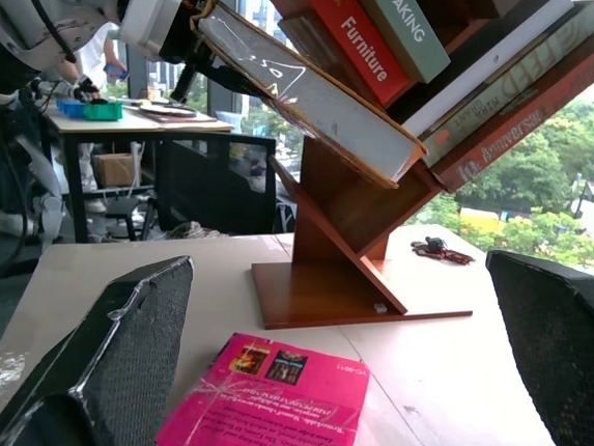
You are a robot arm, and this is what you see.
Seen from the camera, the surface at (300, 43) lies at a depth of 49.6 cm.
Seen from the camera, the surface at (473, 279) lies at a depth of 67.5 cm.
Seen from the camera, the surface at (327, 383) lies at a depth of 38.4 cm.
